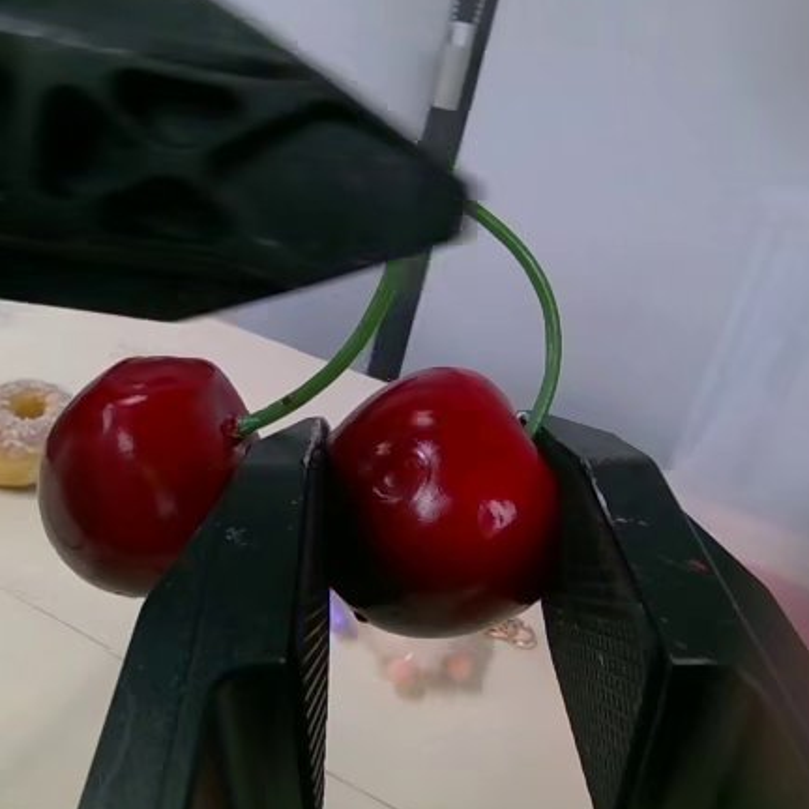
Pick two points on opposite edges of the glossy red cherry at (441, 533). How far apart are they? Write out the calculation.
Physical span: about 3.0 cm
Endpoints: (441, 369), (441, 635)
Span in the image = 635 - 369 = 266 px
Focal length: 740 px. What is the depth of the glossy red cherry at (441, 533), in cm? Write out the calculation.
Distance = focal length * physical span / span in the image = 740 * 3.0 / 266 = 8.3 cm
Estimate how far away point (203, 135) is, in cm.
6.5
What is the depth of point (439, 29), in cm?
72.4
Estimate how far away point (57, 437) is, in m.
0.087
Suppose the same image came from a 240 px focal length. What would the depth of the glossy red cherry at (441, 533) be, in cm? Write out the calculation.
Distance = focal length * physical span / span in the image = 240 * 3.0 / 266 = 2.7 cm
